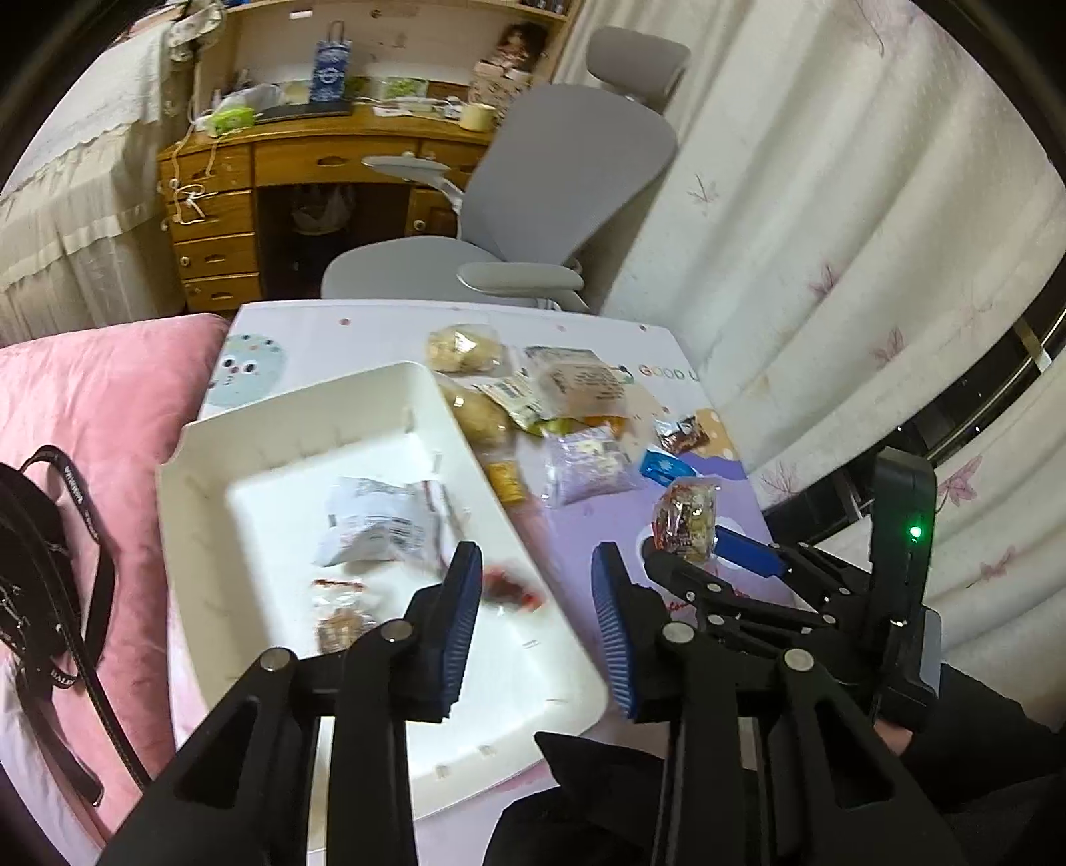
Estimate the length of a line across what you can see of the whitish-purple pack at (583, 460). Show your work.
True span ≈ 6.7 cm
Edges: (579, 431), (589, 498)
Span in pixels = √((589 − 579)² + (498 − 431)²) = 68 px
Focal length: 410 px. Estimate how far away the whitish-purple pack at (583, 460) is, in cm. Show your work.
Depth = focal length × true span ÷ span in pixels = 410 × 6.7 ÷ 68 = 40.4 cm
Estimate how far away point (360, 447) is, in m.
0.367
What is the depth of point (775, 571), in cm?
21.2
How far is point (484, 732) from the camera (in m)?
0.262
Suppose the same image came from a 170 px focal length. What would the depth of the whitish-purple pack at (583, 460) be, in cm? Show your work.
Depth = focal length × true span ÷ span in pixels = 170 × 6.7 ÷ 68 = 16.8 cm
